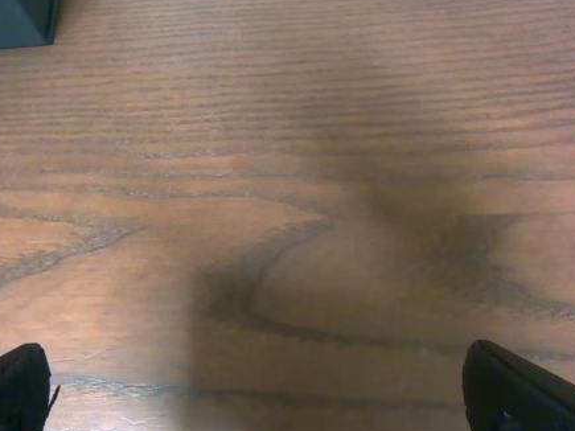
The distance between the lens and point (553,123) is 8.0 in.
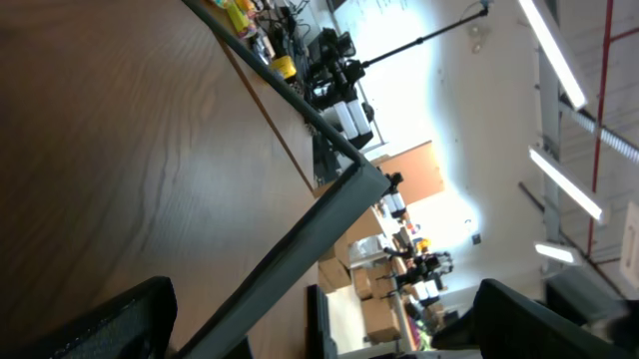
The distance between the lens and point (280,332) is 20.4 in.
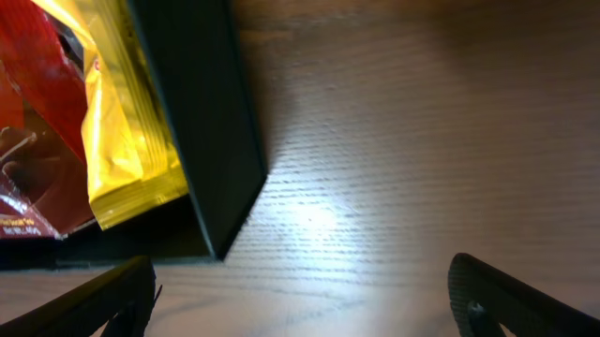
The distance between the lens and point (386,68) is 6.1 in.
